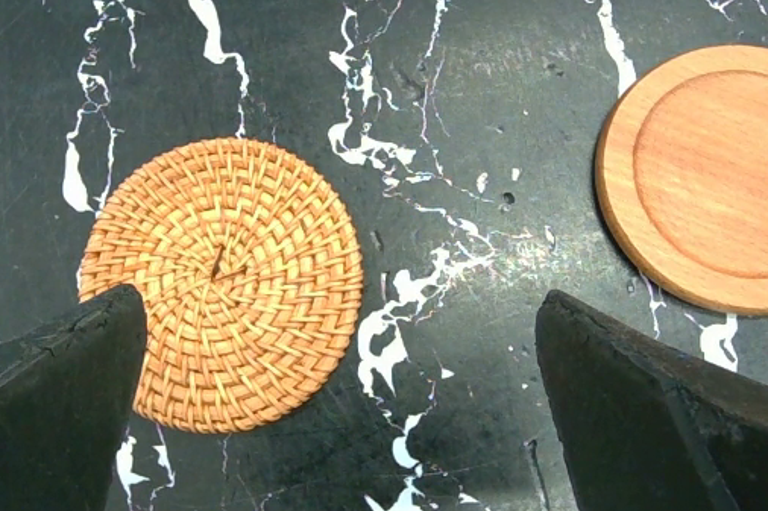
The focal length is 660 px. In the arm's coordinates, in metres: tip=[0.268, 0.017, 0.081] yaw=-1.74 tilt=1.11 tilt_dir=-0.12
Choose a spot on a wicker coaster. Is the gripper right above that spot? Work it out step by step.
Wicker coaster: pixel (225, 234)
Spot straight below the gripper: (358, 325)
Gap right in the picture ≈ -0.045 m
Gap up in the picture ≈ 0.031 m
Picture right, in the arm's axes = (cos(yaw), sin(yaw)) = (cos(-1.74), sin(-1.74)) = (-0.168, -0.986)
Picture up, in the arm's axes = (-sin(yaw), cos(yaw)) = (0.986, -0.168)
Move = gap right × picture right + gap up × picture up = -0.045 × (-0.168, -0.986) + 0.031 × (0.986, -0.168) = (0.038, 0.039) m
New position = tip + move = (0.268, 0.017) + (0.038, 0.039) = (0.306, 0.056) m
Length of the move = √(0.038² + 0.039²) = 0.054 m
Lined up (within 0.02 m)? 0.054 ≥ 0.02, so no
